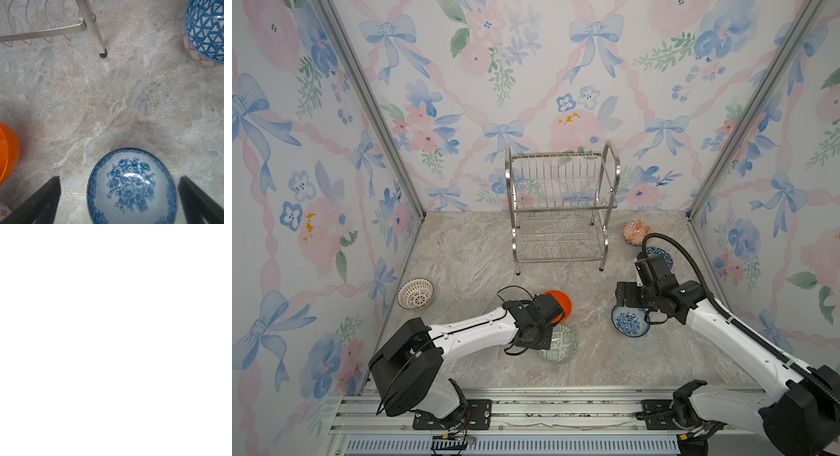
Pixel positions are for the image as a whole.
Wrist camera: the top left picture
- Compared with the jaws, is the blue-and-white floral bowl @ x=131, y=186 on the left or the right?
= right
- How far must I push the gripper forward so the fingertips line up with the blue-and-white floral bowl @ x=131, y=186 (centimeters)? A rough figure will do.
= 7
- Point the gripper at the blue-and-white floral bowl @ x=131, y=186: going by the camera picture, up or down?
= down
